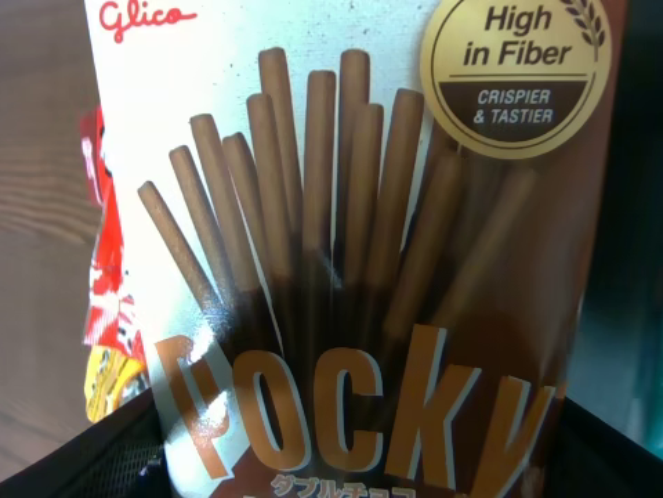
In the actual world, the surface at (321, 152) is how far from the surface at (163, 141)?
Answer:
Roughly 2.6cm.
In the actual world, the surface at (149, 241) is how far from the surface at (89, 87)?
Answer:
Roughly 34.0cm.
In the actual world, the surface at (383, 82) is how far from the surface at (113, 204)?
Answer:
Roughly 25.1cm.
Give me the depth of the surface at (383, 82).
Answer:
6.3cm.
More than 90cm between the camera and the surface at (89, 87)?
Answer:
no
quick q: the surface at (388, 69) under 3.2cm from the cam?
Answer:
no
